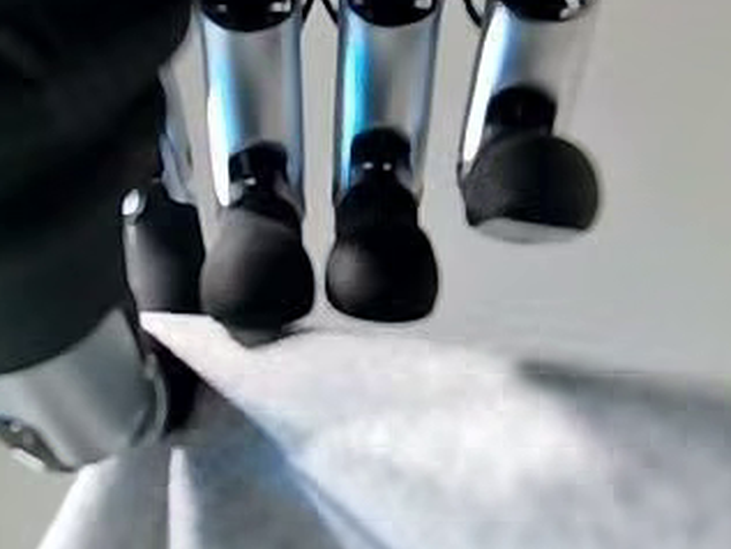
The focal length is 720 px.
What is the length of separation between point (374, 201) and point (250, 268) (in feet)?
0.10

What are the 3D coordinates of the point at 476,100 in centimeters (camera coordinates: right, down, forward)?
(2.0, -3.3, 14.1)

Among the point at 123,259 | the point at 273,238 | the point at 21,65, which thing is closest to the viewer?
the point at 21,65

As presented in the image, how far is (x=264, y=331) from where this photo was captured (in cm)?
12.4

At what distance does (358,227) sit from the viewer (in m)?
0.14

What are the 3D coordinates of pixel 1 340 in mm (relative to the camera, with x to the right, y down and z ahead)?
(-39, 7, 75)

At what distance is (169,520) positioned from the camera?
0.10 metres

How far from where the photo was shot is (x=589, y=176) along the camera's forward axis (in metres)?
0.13

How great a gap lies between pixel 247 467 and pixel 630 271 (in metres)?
0.47

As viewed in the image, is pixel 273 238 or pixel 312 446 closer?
pixel 312 446

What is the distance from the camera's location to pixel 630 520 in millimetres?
81

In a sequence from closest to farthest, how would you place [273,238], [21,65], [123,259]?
1. [21,65]
2. [123,259]
3. [273,238]

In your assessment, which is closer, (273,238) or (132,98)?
(132,98)

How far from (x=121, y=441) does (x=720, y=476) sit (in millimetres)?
72

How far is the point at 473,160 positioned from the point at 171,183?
0.06 meters

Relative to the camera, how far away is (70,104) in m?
0.06

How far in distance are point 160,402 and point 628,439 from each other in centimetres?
6.2

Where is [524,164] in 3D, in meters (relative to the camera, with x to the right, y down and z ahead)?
(0.027, -0.019, 0.130)

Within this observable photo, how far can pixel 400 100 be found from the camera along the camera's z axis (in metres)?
0.15

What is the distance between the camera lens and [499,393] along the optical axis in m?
0.10

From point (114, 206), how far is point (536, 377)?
0.06m

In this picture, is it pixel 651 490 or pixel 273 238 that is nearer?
pixel 651 490

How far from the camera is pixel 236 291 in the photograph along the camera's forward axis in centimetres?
12.7
